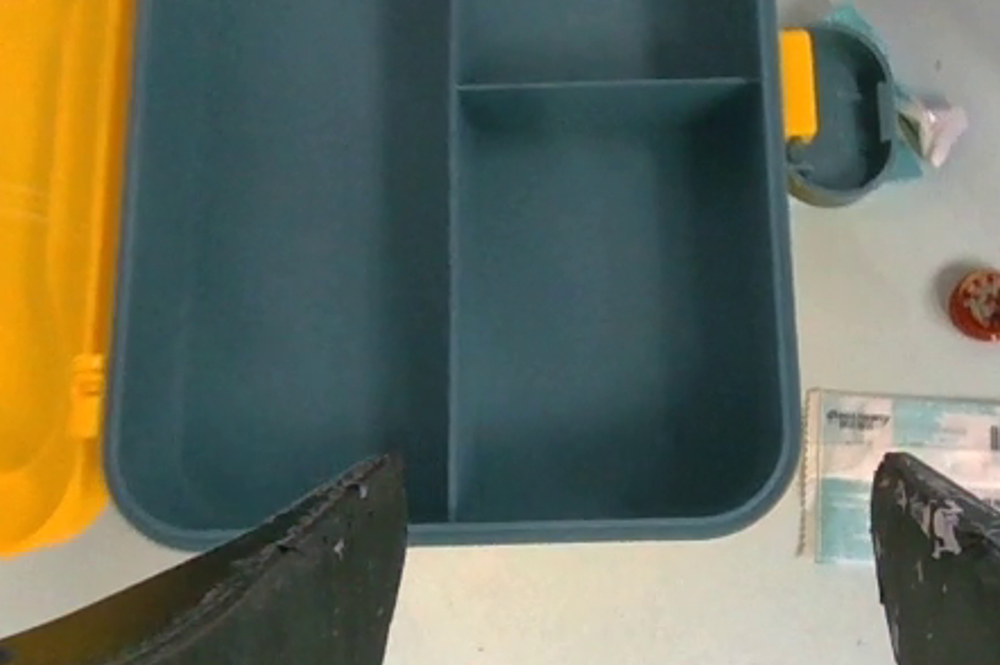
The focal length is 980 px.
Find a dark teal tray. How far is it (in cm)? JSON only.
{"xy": [455, 268], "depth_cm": 22.3}
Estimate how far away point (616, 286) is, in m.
0.247
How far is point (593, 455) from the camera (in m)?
0.239
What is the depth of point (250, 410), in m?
0.243
